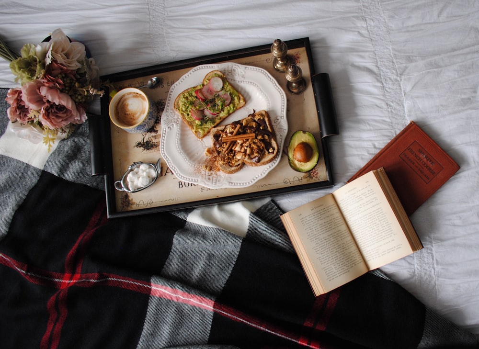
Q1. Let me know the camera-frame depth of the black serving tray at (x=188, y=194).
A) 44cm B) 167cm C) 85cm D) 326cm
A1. C) 85cm

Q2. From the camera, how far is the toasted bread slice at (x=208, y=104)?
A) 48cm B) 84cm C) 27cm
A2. B) 84cm

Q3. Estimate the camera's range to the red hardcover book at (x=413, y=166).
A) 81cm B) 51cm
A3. A) 81cm

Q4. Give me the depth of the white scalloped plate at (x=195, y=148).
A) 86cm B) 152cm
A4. A) 86cm

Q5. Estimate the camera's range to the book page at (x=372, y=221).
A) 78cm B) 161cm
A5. A) 78cm

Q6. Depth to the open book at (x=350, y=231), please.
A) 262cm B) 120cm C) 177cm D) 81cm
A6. D) 81cm

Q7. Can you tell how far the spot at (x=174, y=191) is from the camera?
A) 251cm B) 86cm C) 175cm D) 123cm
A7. B) 86cm

